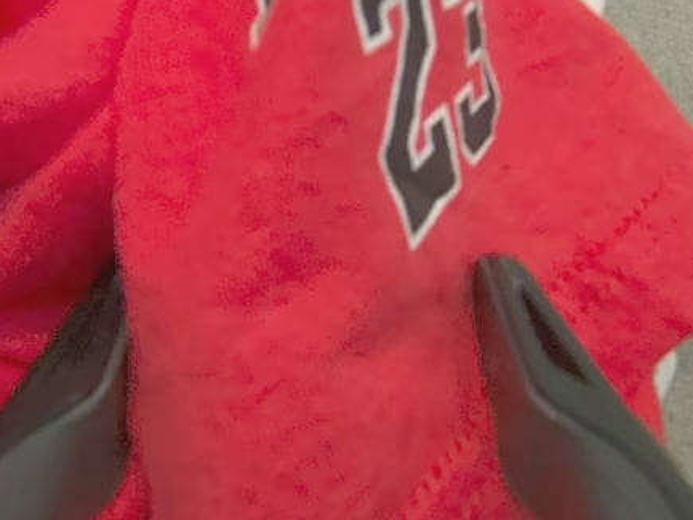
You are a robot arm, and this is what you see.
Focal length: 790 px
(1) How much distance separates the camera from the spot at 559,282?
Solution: 11.3 cm
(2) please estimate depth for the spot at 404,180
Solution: 9.3 cm
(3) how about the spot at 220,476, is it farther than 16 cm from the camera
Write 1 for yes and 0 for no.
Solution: 0
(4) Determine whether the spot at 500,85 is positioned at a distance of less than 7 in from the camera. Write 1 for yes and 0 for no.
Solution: 1
